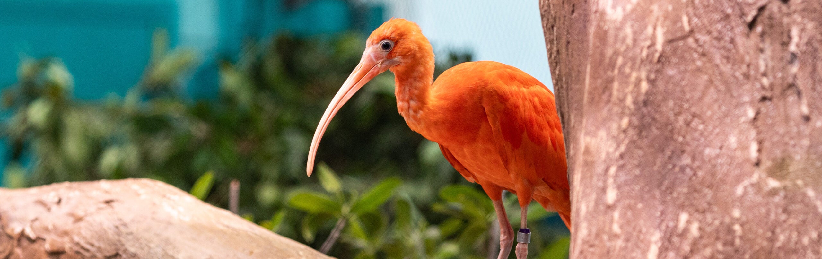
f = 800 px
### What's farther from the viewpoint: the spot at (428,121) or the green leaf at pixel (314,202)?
It's the green leaf at pixel (314,202).

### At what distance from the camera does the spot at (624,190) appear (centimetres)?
Estimated at 47.8 cm.

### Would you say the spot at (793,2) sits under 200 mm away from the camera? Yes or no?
no

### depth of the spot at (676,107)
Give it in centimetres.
The camera is 47.1 cm from the spot at (676,107).

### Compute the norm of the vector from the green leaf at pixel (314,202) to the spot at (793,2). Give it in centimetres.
The distance is about 56.4 cm.

